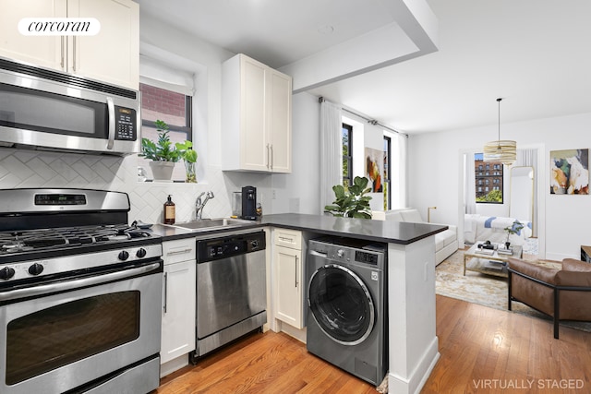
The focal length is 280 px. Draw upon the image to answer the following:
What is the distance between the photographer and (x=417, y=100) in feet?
14.5

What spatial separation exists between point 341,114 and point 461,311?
10.4 ft

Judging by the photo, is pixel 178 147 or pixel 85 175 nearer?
pixel 85 175

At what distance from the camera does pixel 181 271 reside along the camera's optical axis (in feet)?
6.23

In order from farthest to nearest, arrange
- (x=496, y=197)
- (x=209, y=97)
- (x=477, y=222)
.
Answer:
(x=496, y=197), (x=477, y=222), (x=209, y=97)

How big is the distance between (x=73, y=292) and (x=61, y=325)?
0.54 feet

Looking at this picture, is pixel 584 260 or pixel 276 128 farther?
pixel 584 260

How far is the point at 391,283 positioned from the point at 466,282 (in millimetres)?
2841

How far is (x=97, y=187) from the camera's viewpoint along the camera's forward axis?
205 cm

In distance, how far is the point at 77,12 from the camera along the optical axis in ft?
5.68

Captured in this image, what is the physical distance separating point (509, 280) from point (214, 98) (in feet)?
11.8

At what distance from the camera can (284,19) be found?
2402mm

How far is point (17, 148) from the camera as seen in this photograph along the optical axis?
170 cm

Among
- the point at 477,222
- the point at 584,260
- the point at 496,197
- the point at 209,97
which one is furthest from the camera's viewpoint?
the point at 496,197

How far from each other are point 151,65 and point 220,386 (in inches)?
105

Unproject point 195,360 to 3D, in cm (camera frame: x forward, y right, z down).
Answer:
(202, -72, 118)

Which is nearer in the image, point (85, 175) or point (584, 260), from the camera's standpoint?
point (85, 175)

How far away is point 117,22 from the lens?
1.90m

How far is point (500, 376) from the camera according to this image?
1918 mm

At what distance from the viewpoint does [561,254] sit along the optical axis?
5.28 metres

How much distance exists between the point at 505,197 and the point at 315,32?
7979 mm

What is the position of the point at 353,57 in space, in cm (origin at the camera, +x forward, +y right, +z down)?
(269, 55, -134)

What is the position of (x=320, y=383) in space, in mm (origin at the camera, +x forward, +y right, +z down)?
(1849, 168, 1231)
